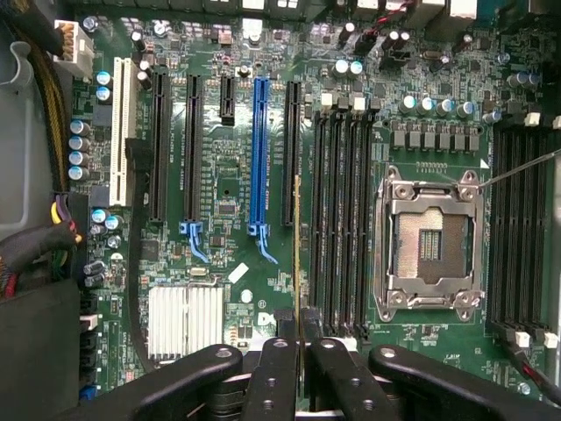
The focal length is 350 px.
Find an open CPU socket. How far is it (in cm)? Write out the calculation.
Location: (429, 241)
Endpoints: (428, 181), (428, 308)
Size in pixels = 308 - 181 = 127 px
Physical size ≈ 8.3 cm
Depth = focal length · physical size / size in pixels = 350 · 8.3 / 127 = 22.9 cm
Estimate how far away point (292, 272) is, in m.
0.223
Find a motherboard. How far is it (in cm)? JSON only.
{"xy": [220, 174], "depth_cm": 21.8}
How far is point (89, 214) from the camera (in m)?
0.208
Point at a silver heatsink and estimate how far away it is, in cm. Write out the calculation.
Location: (181, 320)
Endpoints: (148, 322), (223, 322)
Size in pixels = 223 - 148 = 75 px
Physical size ≈ 4.4 cm
Depth = focal length · physical size / size in pixels = 350 · 4.4 / 75 = 20.5 cm
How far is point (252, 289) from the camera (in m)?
0.221
